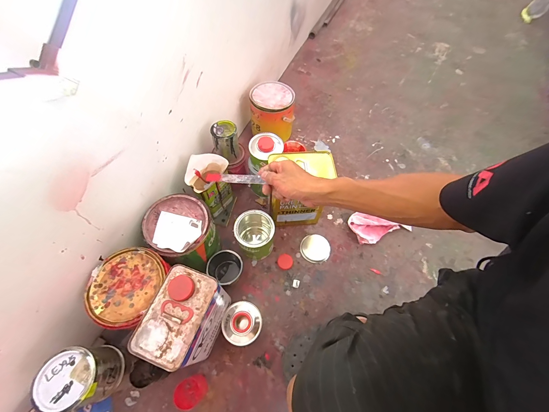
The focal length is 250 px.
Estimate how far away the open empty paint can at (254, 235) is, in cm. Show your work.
Endpoints: (254, 209), (255, 260)
Real span ≈ 14.9 cm
Span in the image = √((255 - 254)² + (260 - 209)²) = 51 px
Depth = focal length · real span / span in the image = 250 · 14.9 / 51 = 73.0 cm
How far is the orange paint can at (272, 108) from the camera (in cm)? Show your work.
Endpoints: (283, 83), (283, 142)
Real span ≈ 21.8 cm
Span in the image = 142 - 83 = 59 px
Depth = focal length · real span / span in the image = 250 · 21.8 / 59 = 92.4 cm
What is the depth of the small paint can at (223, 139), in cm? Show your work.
Endpoints: (224, 120), (230, 163)
Real span ≈ 13.1 cm
Span in the image = √((230 - 224)² + (163 - 120)²) = 43 px
Depth = focal length · real span / span in the image = 250 · 13.1 / 43 = 76.2 cm
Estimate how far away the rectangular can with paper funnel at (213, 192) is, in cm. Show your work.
Endpoints: (204, 153), (220, 226)
Real span ≈ 22.3 cm
Span in the image = √((220 - 204)² + (226 - 153)²) = 75 px
Depth = focal length · real span / span in the image = 250 · 22.3 / 75 = 74.3 cm
